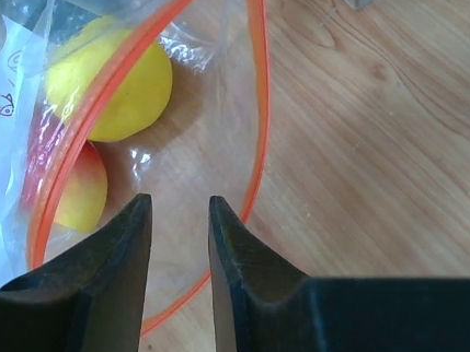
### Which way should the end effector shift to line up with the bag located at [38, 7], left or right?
The bag located at [38, 7]? left.

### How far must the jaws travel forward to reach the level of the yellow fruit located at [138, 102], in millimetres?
Still 98 millimetres.

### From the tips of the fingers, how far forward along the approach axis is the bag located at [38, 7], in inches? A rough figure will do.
That'd be 3 inches.

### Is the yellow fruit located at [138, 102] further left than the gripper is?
Yep

